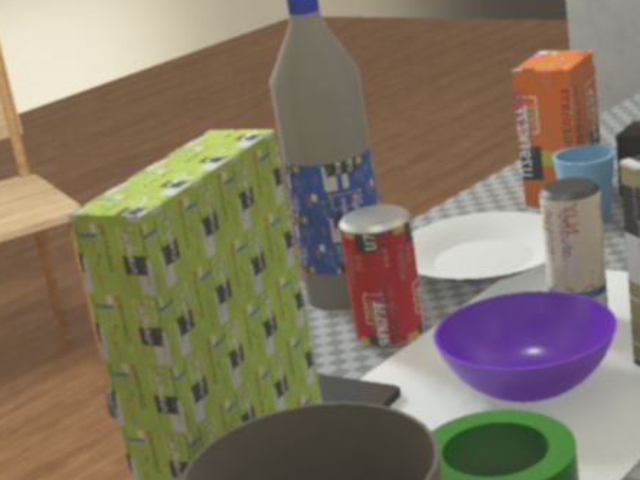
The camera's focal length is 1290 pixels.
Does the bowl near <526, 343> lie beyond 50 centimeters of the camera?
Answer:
Yes.
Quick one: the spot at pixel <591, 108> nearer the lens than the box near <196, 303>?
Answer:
No.
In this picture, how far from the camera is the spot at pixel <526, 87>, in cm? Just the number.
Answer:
144.9
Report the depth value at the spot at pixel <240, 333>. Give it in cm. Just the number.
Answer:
94.3
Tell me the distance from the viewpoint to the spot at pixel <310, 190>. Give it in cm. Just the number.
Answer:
126.4
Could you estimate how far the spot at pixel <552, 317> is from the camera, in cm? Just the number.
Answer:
113.5
